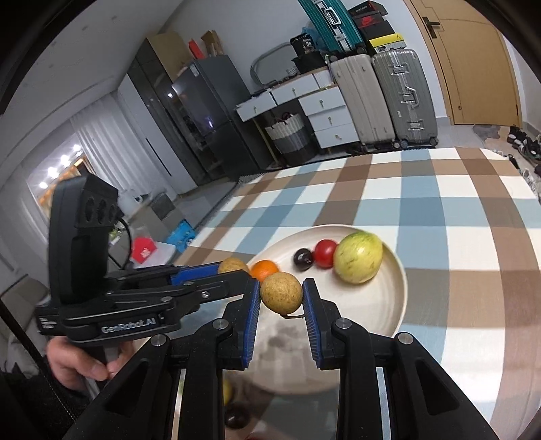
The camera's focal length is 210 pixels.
[request] is the spot at pixel (175, 201) behind the spot at pixel (167, 234) depth-wise
(yes/no)
[reply] Yes
[request] is the spot at pixel (177, 110) behind the spot at pixel (219, 101) depth-wise
(yes/no)
[reply] Yes
[request] is the spot at pixel (344, 269) behind the spot at pixel (215, 114) depth-wise
(yes/no)
[reply] No
